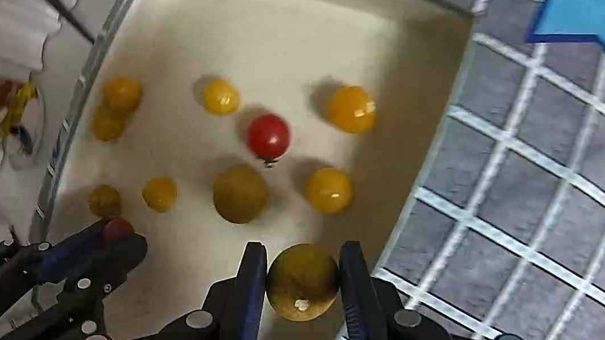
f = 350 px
Query: Can you tell whether the red tomato seen at 269,133 is broader than 0.9 centimetres? Answer yes or no.
Result: Yes
Query: Not the length, the width: how wide is the yellow tomato seen at 352,107?
Result: ~2.2 centimetres
